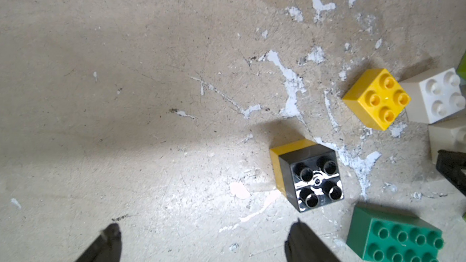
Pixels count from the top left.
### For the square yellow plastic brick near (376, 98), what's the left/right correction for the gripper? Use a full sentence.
Seen from the wrist camera, the square yellow plastic brick near (376, 98) is offset from the fingertips by 12.3 cm to the right.

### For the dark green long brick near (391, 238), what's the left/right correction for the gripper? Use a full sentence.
Seen from the wrist camera, the dark green long brick near (391, 238) is offset from the fingertips by 14.0 cm to the right.

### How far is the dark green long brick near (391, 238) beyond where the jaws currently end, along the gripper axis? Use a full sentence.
Depth-wise, along the approach, the dark green long brick near (391, 238) lies in front of the fingers by 6.1 cm.

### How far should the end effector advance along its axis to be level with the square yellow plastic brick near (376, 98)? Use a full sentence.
The gripper's remaining advance to be level with the square yellow plastic brick near (376, 98) is 9.9 cm.

